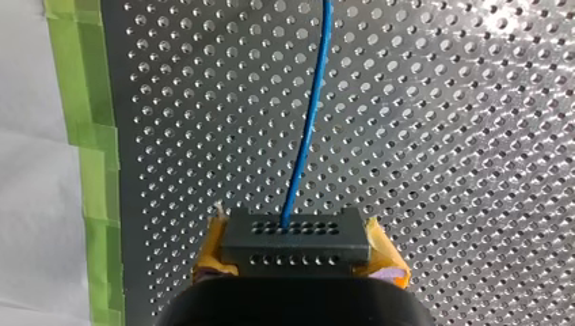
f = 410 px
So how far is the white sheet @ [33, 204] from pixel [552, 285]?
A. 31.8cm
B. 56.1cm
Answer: B. 56.1cm
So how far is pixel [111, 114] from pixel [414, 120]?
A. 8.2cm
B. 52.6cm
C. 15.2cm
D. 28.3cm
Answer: D. 28.3cm
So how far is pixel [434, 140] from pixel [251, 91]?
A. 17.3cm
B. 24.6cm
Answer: A. 17.3cm
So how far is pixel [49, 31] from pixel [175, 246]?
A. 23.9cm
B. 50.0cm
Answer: A. 23.9cm
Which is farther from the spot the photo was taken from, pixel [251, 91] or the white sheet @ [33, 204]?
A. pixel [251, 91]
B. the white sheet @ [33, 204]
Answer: B. the white sheet @ [33, 204]
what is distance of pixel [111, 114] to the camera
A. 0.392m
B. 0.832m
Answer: A. 0.392m
